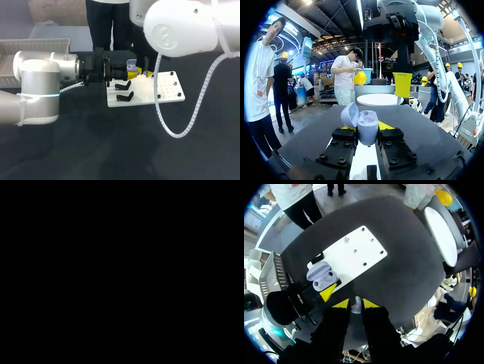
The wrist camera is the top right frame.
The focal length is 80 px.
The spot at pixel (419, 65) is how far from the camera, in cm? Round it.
415 centimetres

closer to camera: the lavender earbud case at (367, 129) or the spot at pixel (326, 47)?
the lavender earbud case at (367, 129)

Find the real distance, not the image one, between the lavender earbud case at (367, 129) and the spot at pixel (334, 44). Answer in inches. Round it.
238 inches

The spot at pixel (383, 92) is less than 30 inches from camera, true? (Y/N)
N

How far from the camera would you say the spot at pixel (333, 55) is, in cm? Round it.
535 centimetres

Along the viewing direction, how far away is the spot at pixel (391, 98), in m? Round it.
1.02 metres

